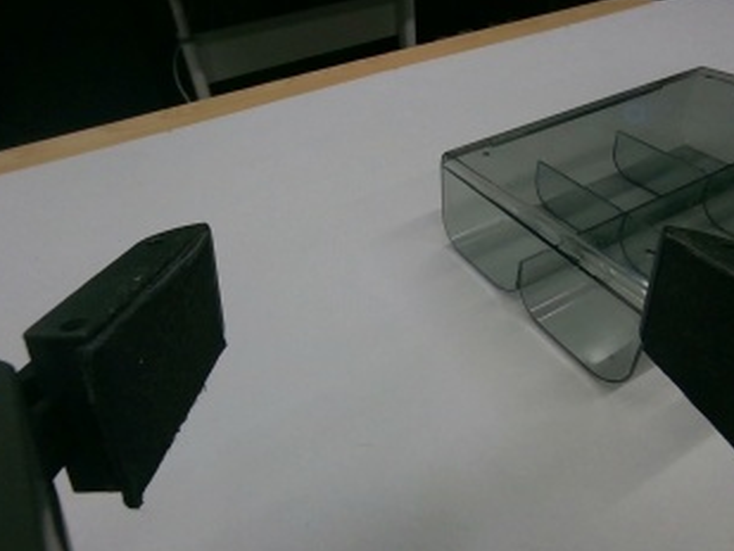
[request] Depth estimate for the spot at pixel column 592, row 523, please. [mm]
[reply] about 157 mm
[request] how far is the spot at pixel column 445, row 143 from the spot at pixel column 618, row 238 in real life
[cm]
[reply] about 15.1 cm
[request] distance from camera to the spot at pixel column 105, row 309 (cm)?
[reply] about 7.1 cm
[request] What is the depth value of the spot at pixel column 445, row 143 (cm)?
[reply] about 35.2 cm
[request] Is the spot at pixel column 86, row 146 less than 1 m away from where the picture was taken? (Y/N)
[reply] Y
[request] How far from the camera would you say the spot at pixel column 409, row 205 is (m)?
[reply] about 0.299 m
